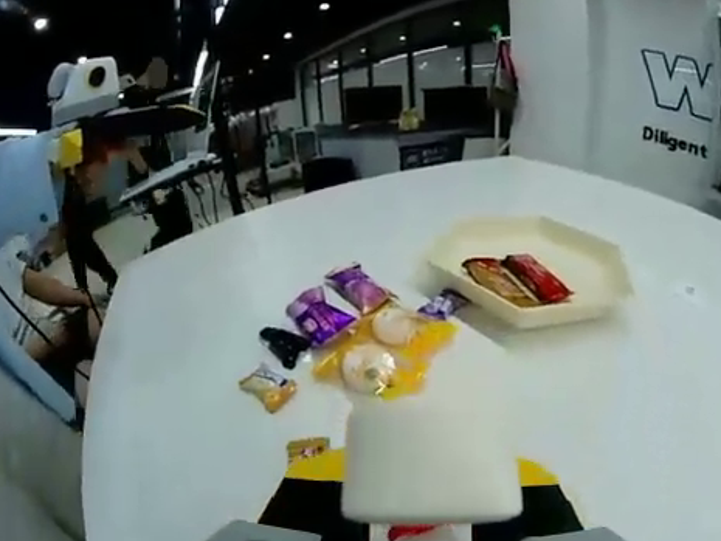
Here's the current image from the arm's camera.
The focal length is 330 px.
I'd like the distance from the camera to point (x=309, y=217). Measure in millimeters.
565 millimeters or so.
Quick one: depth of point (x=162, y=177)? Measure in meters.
About 0.708 meters from the camera.
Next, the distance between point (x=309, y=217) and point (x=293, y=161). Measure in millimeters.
roughly 4494 millimeters
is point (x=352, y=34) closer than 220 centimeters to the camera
no
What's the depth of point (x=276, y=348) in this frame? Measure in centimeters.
25.3 centimeters.
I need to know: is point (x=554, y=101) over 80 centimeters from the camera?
yes
